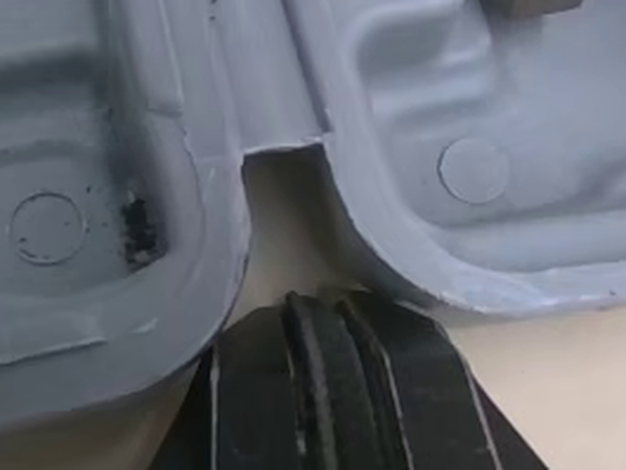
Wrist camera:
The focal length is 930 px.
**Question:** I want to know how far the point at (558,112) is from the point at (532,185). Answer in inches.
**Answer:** 0.4 in.

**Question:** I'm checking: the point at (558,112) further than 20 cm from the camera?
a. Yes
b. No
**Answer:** b

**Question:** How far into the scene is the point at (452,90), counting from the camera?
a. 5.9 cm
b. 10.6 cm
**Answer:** b

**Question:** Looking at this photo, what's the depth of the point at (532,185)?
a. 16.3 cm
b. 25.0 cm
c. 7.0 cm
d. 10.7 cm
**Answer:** d

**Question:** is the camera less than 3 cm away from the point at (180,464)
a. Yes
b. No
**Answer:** b

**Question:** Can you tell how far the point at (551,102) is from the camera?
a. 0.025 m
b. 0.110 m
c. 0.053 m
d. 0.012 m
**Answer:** b

